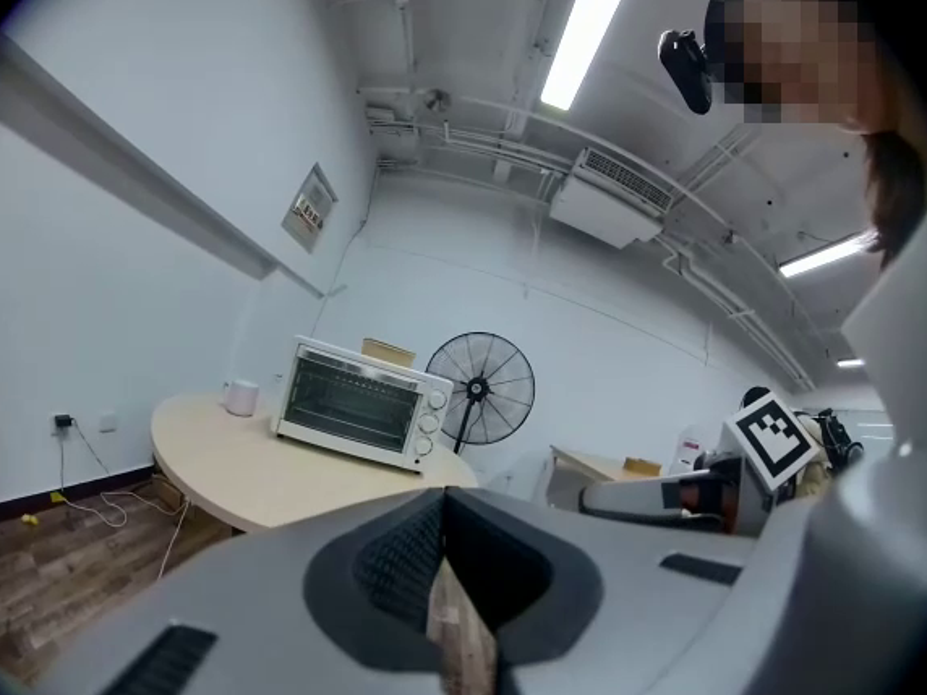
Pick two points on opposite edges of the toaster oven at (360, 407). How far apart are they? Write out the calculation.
Actual size ≈ 40.6 cm
Edges: (285, 385), (439, 430)
Apparent size = √((439 − 285)² + (430 − 385)²) = 160 px
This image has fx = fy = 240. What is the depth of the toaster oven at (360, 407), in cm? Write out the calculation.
Depth = focal length × actual size / apparent size = 240 × 40.6 / 160 = 60.9 cm
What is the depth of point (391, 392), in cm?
60.5
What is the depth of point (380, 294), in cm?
216.4
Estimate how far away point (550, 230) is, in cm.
223.1
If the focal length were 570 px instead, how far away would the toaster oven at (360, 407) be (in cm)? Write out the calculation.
Depth = focal length × actual size / apparent size = 570 × 40.6 / 160 = 144.6 cm
